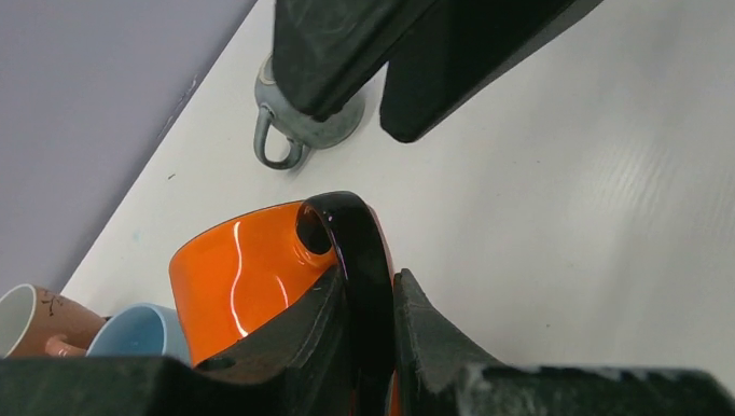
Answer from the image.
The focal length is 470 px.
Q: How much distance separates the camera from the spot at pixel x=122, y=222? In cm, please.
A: 60.5cm.
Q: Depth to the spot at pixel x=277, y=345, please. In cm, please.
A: 8.4cm.
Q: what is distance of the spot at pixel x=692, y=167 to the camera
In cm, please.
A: 30.2cm.
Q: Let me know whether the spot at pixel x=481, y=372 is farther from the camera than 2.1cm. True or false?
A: True.
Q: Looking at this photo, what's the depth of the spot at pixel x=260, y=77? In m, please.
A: 0.445m.
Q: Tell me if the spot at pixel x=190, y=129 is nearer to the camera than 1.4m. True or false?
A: True.
